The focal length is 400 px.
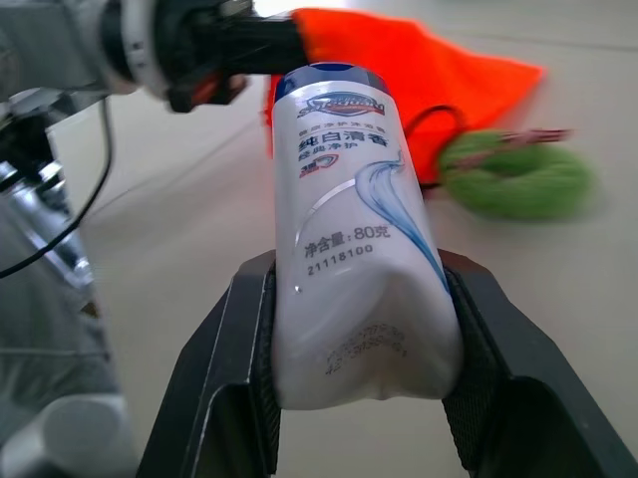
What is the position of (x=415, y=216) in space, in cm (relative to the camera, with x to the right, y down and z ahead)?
(1.9, -0.4, 7.3)

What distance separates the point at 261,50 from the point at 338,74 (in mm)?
129

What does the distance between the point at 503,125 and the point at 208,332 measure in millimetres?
247

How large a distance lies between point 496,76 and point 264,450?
0.983 feet

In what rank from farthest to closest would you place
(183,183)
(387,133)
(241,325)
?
1. (183,183)
2. (387,133)
3. (241,325)

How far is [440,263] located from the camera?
0.072 m

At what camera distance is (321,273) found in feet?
0.213

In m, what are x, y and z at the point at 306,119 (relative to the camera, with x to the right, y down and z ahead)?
(-0.002, -0.029, 0.095)

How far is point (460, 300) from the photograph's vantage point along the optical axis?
0.219ft

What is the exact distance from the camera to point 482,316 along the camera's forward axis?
0.203 ft

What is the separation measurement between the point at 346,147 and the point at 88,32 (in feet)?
0.692

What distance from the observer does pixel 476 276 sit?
7.1cm

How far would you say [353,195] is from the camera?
73 millimetres

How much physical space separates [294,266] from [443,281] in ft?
0.084

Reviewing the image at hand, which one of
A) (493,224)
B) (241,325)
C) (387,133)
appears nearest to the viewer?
(241,325)

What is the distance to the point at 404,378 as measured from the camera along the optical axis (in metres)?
0.067

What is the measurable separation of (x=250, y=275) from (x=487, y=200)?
0.161 m

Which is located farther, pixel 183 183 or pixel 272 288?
pixel 183 183

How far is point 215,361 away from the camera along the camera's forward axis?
2.30 inches

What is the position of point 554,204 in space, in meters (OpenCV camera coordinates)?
(0.114, -0.016, 0.186)

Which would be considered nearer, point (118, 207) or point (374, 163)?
point (374, 163)

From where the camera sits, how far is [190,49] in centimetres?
21.2

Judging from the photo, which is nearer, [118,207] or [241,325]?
[241,325]
